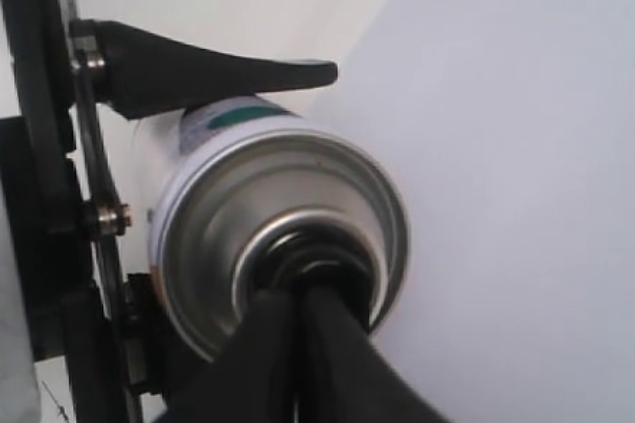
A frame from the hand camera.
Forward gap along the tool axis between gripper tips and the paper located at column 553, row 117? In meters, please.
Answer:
The paper located at column 553, row 117 is 0.122m ahead.
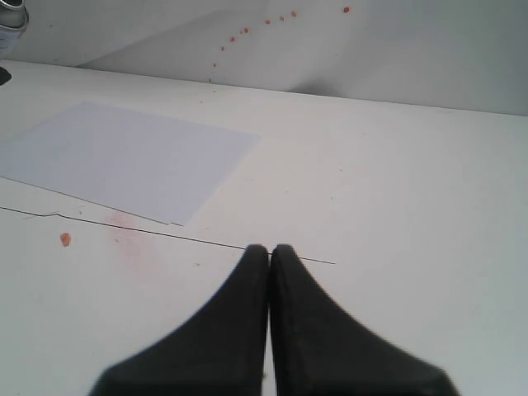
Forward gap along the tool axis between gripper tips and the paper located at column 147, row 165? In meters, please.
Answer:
The paper located at column 147, row 165 is 0.374m ahead.
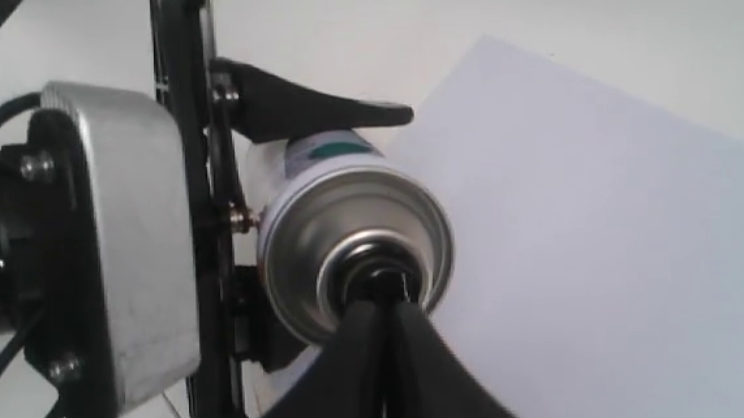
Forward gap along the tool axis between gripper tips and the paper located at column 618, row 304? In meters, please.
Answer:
The paper located at column 618, row 304 is 0.117m ahead.
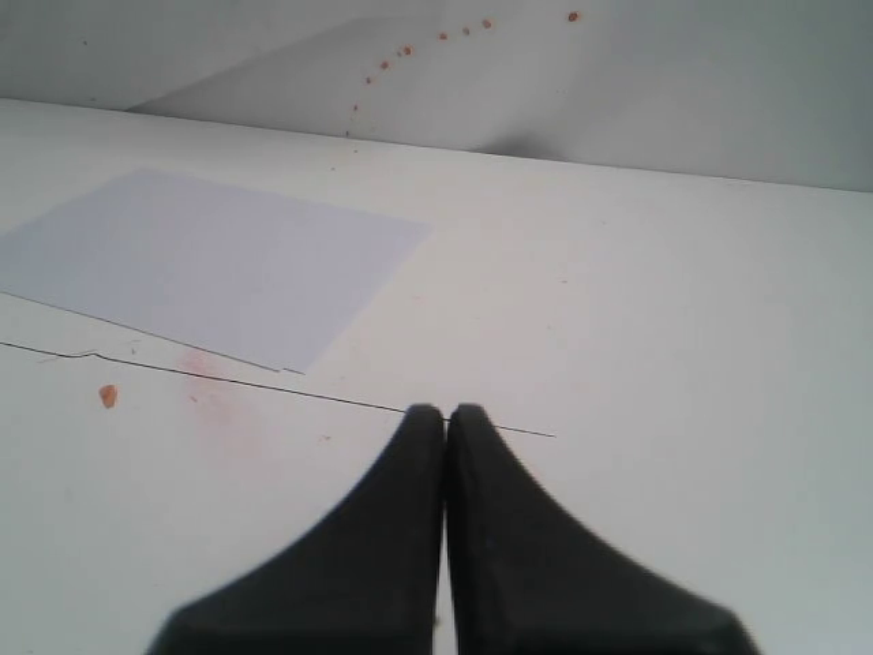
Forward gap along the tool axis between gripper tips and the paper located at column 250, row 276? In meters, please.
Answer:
The paper located at column 250, row 276 is 0.370m ahead.
